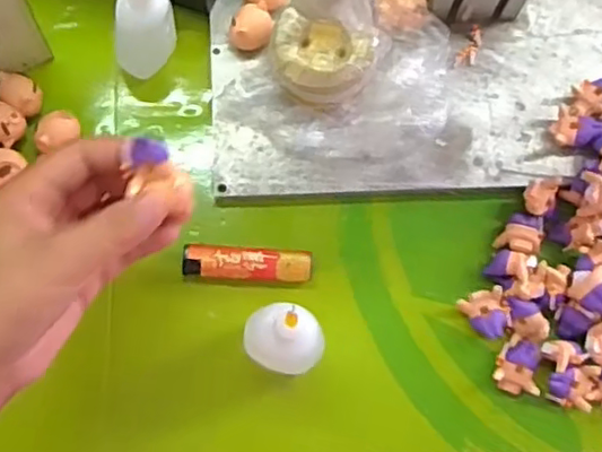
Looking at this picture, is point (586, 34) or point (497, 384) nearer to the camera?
point (497, 384)

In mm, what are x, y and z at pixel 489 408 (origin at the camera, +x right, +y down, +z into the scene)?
(112, 109, 430)

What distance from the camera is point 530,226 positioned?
0.46 m

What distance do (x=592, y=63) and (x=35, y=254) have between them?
1.265 feet

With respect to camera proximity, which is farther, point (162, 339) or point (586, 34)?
point (586, 34)

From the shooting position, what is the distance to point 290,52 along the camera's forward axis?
0.43m

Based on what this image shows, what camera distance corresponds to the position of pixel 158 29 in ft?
1.47

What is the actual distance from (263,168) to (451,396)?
0.18 m

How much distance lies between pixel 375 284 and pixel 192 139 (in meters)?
0.15

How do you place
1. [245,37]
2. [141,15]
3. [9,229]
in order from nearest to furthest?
[9,229]
[141,15]
[245,37]

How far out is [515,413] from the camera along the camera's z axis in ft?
1.41

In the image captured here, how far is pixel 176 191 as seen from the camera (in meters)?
0.34

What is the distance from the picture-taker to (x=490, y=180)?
1.536 ft

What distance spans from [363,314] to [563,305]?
121 mm

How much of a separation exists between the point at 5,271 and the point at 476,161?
0.989 feet

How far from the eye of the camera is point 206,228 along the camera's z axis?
0.45 metres

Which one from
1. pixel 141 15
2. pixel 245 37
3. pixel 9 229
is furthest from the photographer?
pixel 245 37

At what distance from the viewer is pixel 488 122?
0.48 metres

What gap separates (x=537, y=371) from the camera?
1.428 feet

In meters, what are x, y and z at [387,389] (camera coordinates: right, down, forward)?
(0.053, 0.099, 0.433)

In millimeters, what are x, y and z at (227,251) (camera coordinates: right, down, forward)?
(-46, 16, 436)

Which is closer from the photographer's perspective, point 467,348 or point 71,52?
point 467,348

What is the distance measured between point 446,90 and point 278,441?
25.1cm
